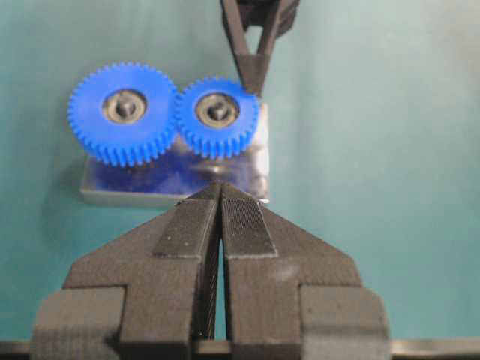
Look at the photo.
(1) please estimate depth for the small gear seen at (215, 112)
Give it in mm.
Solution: 336 millimeters
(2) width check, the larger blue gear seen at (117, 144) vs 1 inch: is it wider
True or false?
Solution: true
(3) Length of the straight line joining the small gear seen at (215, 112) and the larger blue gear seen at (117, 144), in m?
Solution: 0.071 meters
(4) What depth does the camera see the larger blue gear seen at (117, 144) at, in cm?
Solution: 32.4 centimeters
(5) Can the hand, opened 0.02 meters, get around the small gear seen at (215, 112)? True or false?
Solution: false
